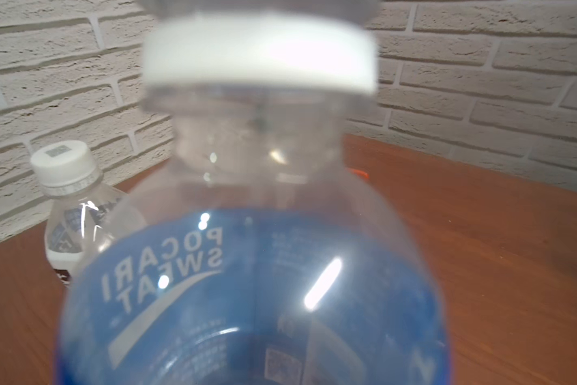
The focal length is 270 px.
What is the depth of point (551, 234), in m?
0.39
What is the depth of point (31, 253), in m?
0.42
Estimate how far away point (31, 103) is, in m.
0.44
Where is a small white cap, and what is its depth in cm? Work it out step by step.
Location: (66, 170)
Opposite edges: (53, 143), (76, 191)
Apparent size = √((76 - 53)² + (191 - 143)²) = 53 px
True size ≈ 3.2 cm
Distance from the camera = focal length × true size / apparent size = 270 × 3.2 / 53 = 16.3 cm
